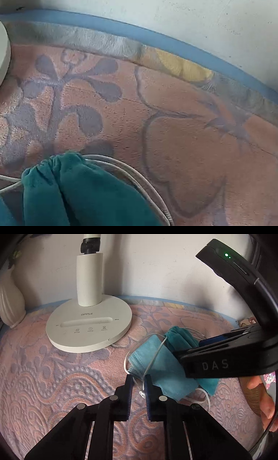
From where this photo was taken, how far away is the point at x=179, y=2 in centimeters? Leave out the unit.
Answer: 17.8
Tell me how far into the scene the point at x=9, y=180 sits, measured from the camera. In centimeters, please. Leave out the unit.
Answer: 10.2
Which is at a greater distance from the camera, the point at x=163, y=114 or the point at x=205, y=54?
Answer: point at x=205, y=54
